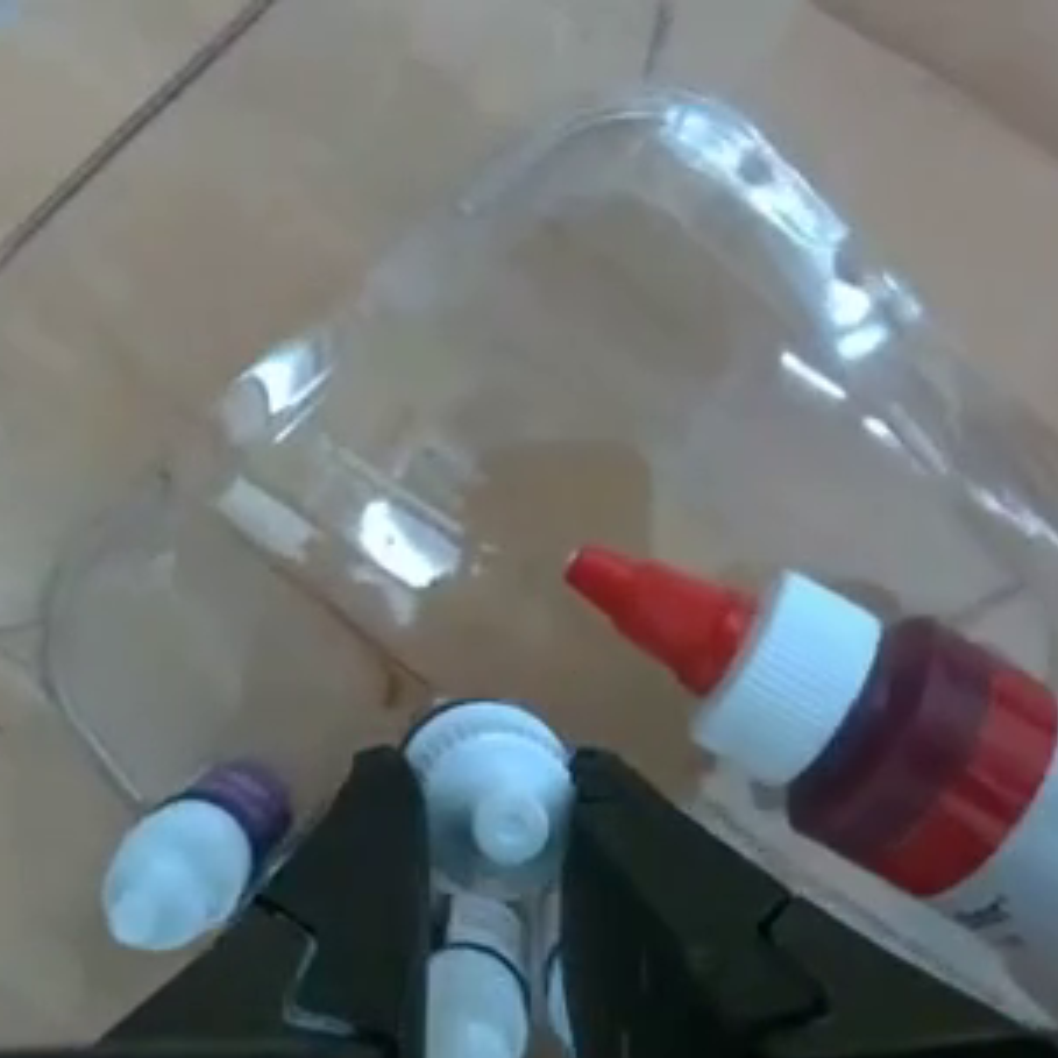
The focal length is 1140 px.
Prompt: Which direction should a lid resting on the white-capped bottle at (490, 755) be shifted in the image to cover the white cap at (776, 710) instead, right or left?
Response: right

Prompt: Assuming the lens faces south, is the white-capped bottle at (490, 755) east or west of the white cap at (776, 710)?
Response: east

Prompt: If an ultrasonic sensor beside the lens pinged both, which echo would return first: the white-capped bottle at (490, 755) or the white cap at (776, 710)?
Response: the white-capped bottle

